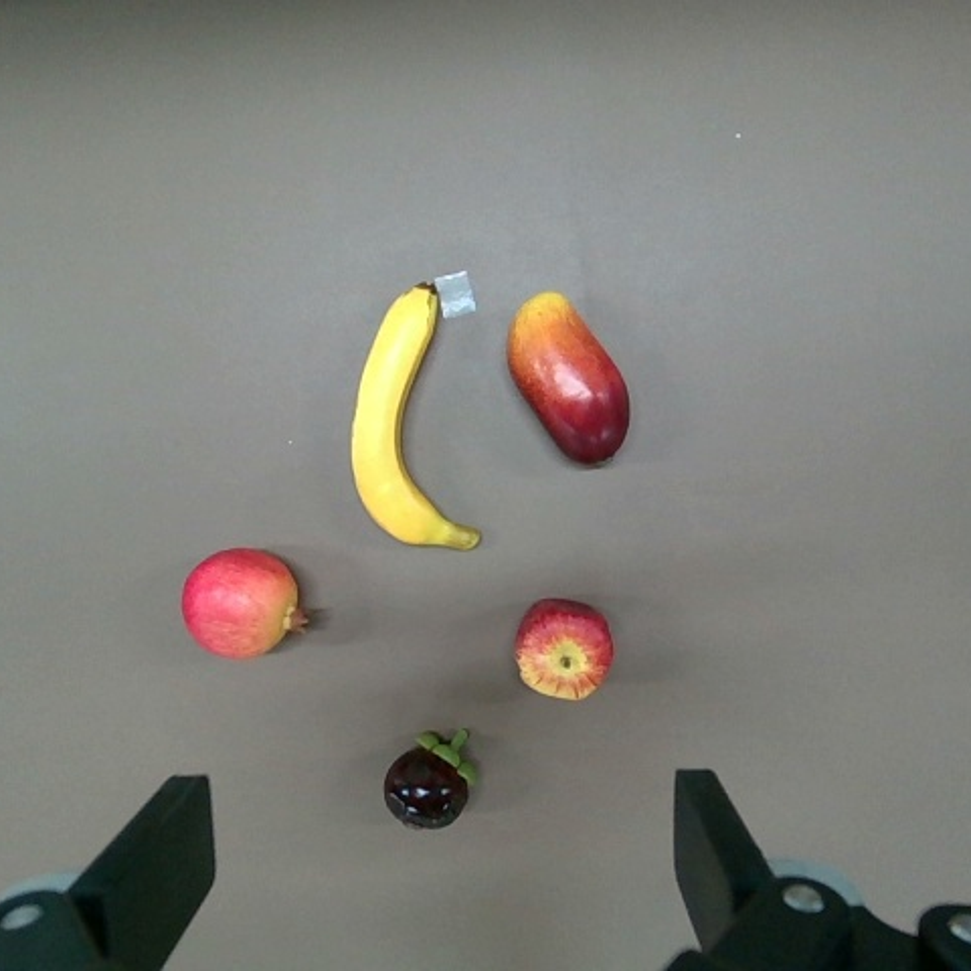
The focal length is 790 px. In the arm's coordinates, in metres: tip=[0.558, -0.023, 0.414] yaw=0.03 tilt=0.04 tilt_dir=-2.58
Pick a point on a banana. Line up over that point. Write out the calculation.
Banana: pixel (387, 415)
Spot straight below the gripper: (505, 516)
Offset right in the image ≈ -0.079 m
Offset up in the image ≈ 0.076 m
Image right, in the arm's axes = (cos(yaw), sin(yaw)) = (cos(0.03), sin(0.03)) = (1.000, 0.030)
Image up, in the arm's axes = (-sin(yaw), cos(yaw)) = (-0.030, 1.000)
Move = offset right * image right + offset up * image up = -0.079 * (1.000, 0.030) + 0.076 * (-0.030, 1.000) = (-0.081, 0.074) m
Target = tip + move = (0.558, -0.023) + (-0.081, 0.074) = (0.477, 0.051) m
Distance to move = sqrt((-0.081)^2 + 0.074^2) = 0.110 m
Lined up before moving (within 0.02 m)? 0.110 >= 0.02, so no
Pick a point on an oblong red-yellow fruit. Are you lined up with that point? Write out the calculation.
Oblong red-yellow fruit: pixel (571, 377)
Spot straight below the gripper: (505, 516)
Offset right in the image ≈ 0.047 m
Offset up in the image ≈ 0.099 m
Image right, in the arm's axes = (cos(yaw), sin(yaw)) = (cos(0.03), sin(0.03)) = (1.000, 0.030)
Image up, in the arm's axes = (-sin(yaw), cos(yaw)) = (-0.030, 1.000)
Move = offset right * image right + offset up * image up = 0.047 * (1.000, 0.030) + 0.099 * (-0.030, 1.000) = (0.044, 0.100) m
Target = tip + move = (0.558, -0.023) + (0.044, 0.100) = (0.602, 0.077) m
Distance to move = sqrt(0.044^2 + 0.100^2) = 0.109 m
Lined up (within 0.02 m)? 0.109 >= 0.02, so no
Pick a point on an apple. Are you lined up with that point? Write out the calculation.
Apple: pixel (563, 648)
Spot straight below the gripper: (505, 516)
Offset right in the image ≈ 0.039 m
Offset up in the image ≈ -0.081 m
Image right, in the arm's axes = (cos(yaw), sin(yaw)) = (cos(0.03), sin(0.03)) = (1.000, 0.030)
Image up, in the arm's axes = (-sin(yaw), cos(yaw)) = (-0.030, 1.000)
Move = offset right * image right + offset up * image up = 0.039 * (1.000, 0.030) + (-0.081) * (-0.030, 1.000) = (0.041, -0.080) m
Target = tip + move = (0.558, -0.023) + (0.041, -0.080) = (0.599, -0.103) m
Distance to move = sqrt(0.041^2 + (-0.080)^2) = 0.090 m
Lined up (within 0.02 m)? 0.090 >= 0.02, so no
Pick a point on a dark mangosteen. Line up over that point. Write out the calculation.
Dark mangosteen: pixel (427, 785)
Spot straight below the gripper: (505, 516)
Offset right in the image ≈ -0.058 m
Offset up in the image ≈ -0.183 m
Image right, in the arm's axes = (cos(yaw), sin(yaw)) = (cos(0.03), sin(0.03)) = (1.000, 0.030)
Image up, in the arm's axes = (-sin(yaw), cos(yaw)) = (-0.030, 1.000)
Move = offset right * image right + offset up * image up = -0.058 * (1.000, 0.030) + (-0.183) * (-0.030, 1.000) = (-0.053, -0.185) m
Target = tip + move = (0.558, -0.023) + (-0.053, -0.185) = (0.505, -0.208) m
Distance to move = sqrt((-0.053)^2 + (-0.185)^2) = 0.192 m
Lined up before moving (within 0.02 m)? 0.192 >= 0.02, so no
